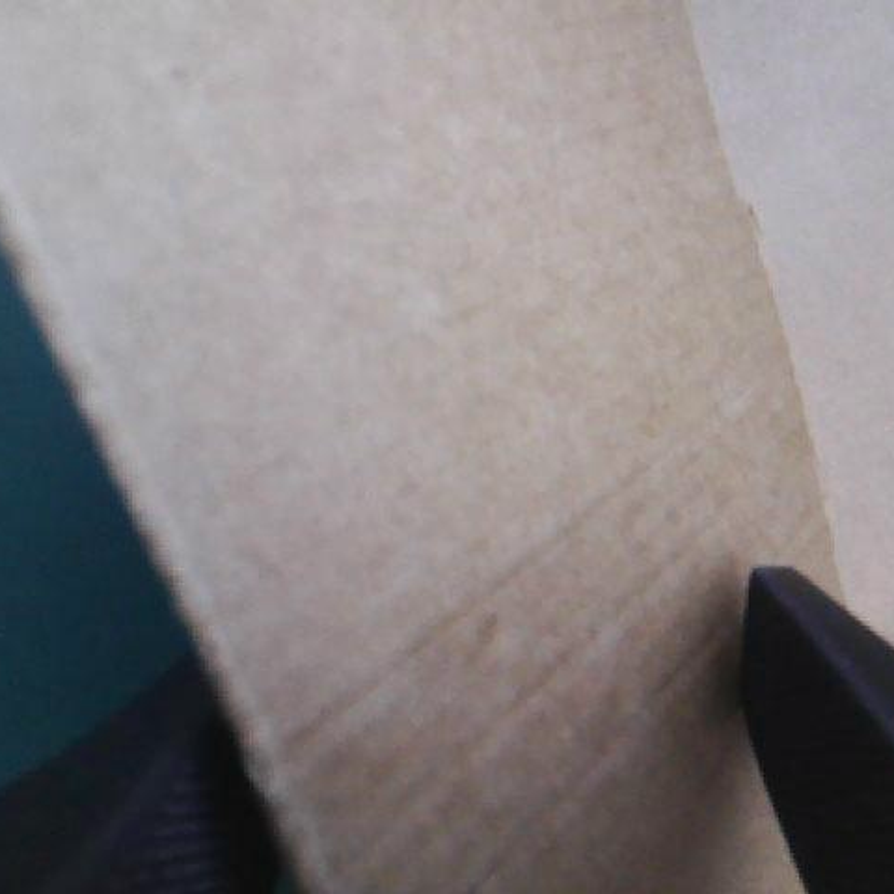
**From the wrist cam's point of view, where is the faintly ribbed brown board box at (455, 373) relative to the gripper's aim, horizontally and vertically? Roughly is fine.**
8 millimeters to the left; 43 millimeters up

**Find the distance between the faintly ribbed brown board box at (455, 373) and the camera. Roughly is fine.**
around 90 millimeters

